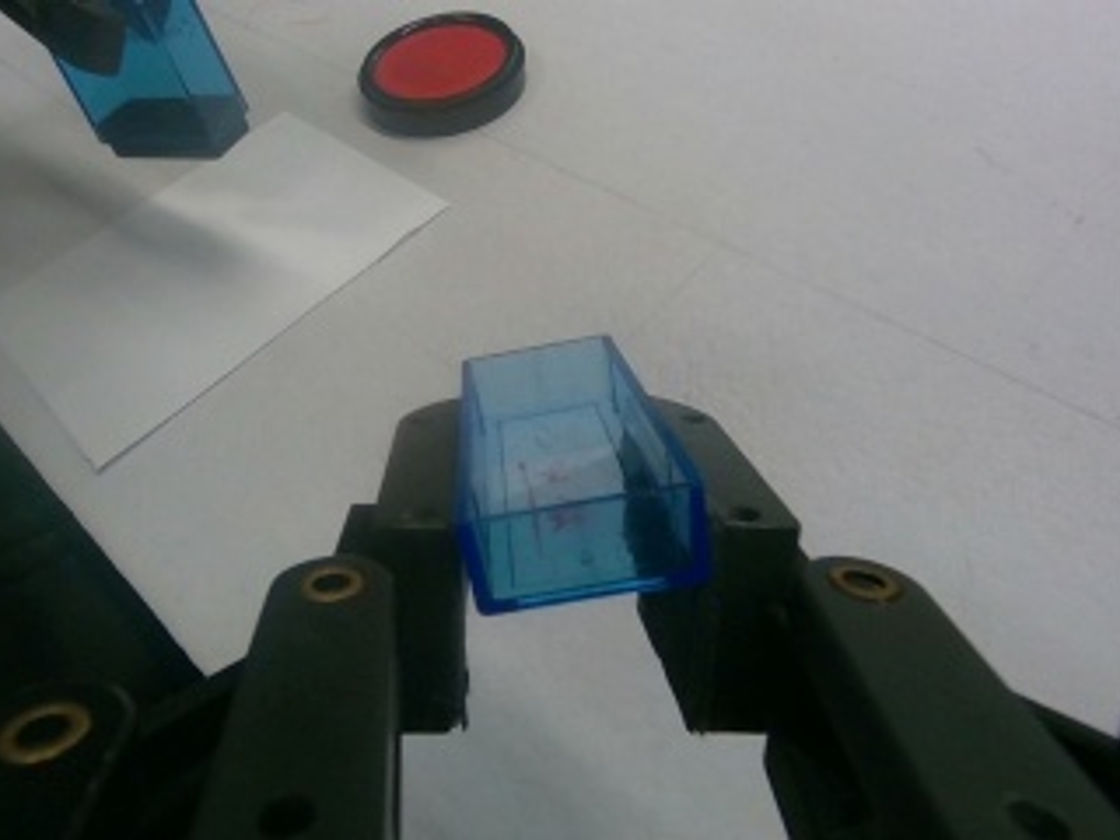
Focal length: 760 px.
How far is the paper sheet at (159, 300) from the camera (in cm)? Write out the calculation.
Actual span ≈ 14.6 cm
Edge pixels: (38, 392), (355, 154)
Span in the image = √((355 − 38)² + (392 − 154)²) = 396 px
Depth = focal length × actual span ÷ span in the image = 760 × 14.6 ÷ 396 = 28.0 cm
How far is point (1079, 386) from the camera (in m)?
0.202
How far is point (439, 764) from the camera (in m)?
0.171
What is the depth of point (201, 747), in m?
0.064
